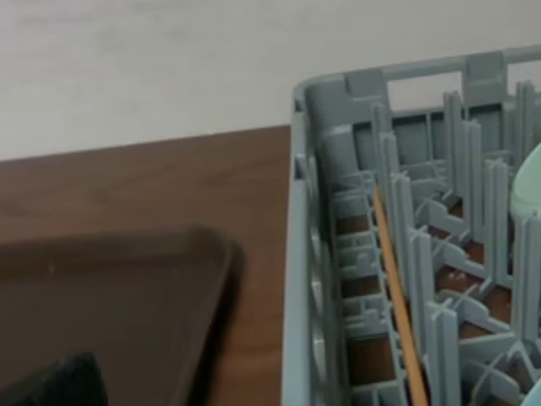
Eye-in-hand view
The camera is separated from the point at (149, 105) by 629 mm.
The distance from the camera to the point at (117, 371) comes out to 371 mm.
Comparing how far the point at (463, 334) and the point at (274, 314) are from the camera, the nearer is the point at (463, 334).
A string stretched from the point at (463, 334) to the point at (274, 314) would measure 128 mm.
The point at (231, 353) lies at roughly 364 mm from the camera.
The point at (194, 394) sits 338 mm from the camera.
From the lens, the point at (187, 110) is about 626 mm away.
